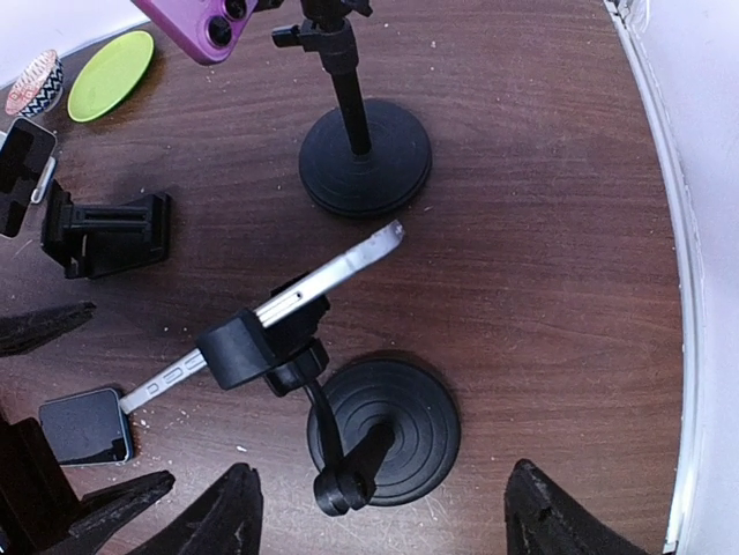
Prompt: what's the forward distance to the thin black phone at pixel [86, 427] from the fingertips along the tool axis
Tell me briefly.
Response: Still 147 mm.

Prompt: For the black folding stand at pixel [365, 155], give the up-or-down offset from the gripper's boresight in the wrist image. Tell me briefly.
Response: Approximately 52 mm up.

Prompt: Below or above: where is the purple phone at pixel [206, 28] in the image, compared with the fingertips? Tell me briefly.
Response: The purple phone at pixel [206, 28] appears above the fingertips in the image.

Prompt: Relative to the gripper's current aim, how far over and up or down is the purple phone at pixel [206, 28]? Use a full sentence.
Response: The move is 72 mm to the left and 128 mm up.

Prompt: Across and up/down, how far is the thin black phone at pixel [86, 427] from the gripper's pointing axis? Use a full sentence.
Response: The gripper should go 291 mm to the left and 171 mm down.

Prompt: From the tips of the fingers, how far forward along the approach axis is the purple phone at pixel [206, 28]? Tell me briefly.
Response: 96 mm forward.

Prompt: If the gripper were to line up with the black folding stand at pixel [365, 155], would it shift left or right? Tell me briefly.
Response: Confirmed: left.

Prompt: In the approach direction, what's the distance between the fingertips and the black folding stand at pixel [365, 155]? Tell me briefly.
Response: 255 mm forward.

